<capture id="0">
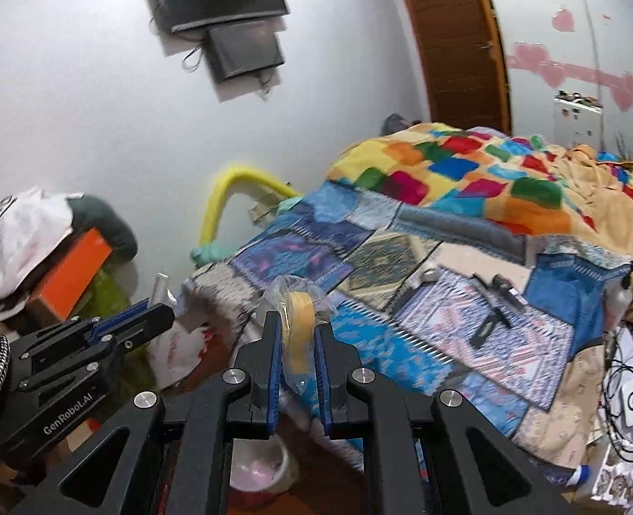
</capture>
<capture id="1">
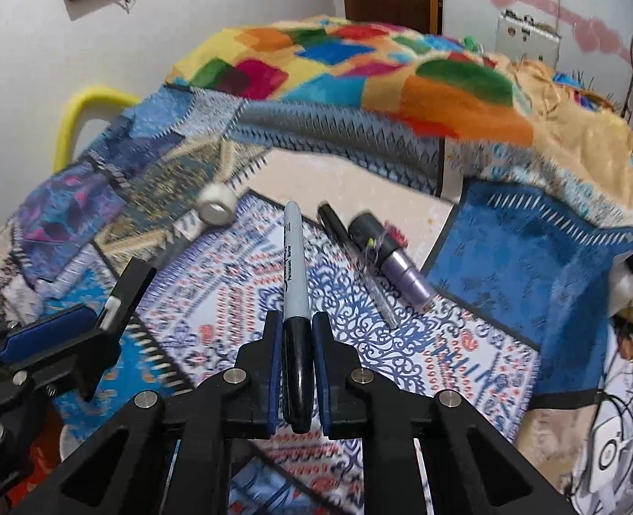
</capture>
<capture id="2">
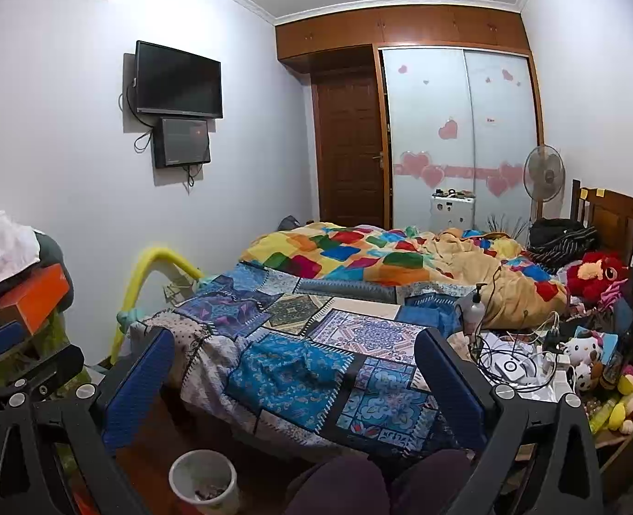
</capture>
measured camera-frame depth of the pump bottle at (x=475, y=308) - 74.4 centimeters
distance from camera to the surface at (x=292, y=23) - 219.1 centimeters
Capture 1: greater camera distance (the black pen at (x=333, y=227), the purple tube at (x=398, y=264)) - the black pen
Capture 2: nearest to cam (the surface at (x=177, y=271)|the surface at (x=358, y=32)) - the surface at (x=177, y=271)
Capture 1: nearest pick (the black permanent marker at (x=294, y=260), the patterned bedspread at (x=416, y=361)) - the black permanent marker
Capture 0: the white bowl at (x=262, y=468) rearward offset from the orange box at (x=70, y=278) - 16.4 centimeters
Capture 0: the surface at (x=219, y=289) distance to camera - 61.2 centimeters
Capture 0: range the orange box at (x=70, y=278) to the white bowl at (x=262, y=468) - 73.4 centimeters
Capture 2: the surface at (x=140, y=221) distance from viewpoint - 129.1 centimeters
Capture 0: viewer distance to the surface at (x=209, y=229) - 127.3 centimeters
